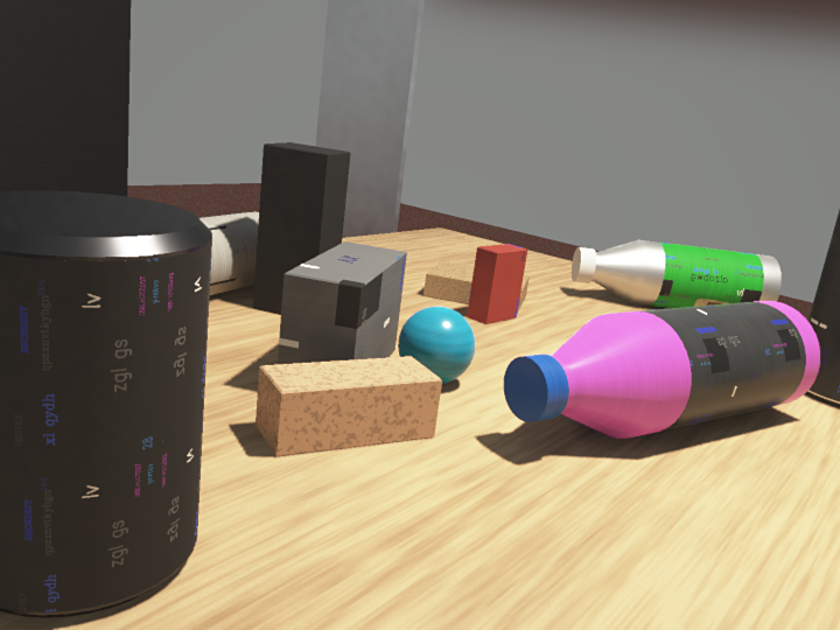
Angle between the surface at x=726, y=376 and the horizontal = 78 degrees
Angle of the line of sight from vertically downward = 74 degrees
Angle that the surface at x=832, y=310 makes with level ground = 90 degrees
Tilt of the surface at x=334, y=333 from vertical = 0 degrees
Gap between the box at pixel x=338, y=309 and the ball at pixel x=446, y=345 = 1.0cm
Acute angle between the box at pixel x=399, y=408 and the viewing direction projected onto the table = 60 degrees
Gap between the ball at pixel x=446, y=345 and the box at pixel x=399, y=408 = 2.7cm
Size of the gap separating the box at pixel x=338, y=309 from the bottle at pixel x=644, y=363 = 7.3cm
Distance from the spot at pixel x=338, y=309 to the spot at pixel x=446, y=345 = 6.6cm
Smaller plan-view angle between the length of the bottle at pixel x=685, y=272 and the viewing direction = 87 degrees
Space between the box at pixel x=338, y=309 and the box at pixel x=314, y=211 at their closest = 3.4cm
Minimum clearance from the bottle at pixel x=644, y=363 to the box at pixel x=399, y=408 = 3.0cm
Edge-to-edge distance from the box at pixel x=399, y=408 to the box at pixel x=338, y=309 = 1.0cm
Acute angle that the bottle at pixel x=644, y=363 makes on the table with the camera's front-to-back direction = 54 degrees
